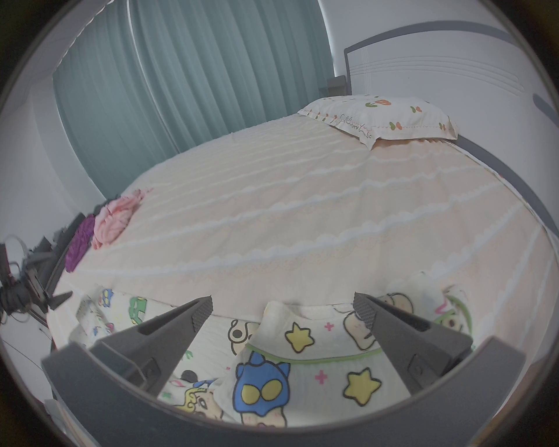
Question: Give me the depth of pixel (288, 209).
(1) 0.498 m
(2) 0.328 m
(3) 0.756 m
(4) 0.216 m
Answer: (4) 0.216 m

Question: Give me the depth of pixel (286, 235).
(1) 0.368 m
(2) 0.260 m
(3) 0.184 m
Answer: (3) 0.184 m

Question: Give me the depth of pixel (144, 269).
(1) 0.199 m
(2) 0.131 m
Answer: (1) 0.199 m

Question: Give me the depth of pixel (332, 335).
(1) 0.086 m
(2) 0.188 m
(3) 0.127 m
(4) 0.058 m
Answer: (1) 0.086 m

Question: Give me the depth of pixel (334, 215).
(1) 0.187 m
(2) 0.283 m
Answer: (1) 0.187 m

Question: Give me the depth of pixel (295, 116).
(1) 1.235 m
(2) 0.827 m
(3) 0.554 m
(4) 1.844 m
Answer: (2) 0.827 m

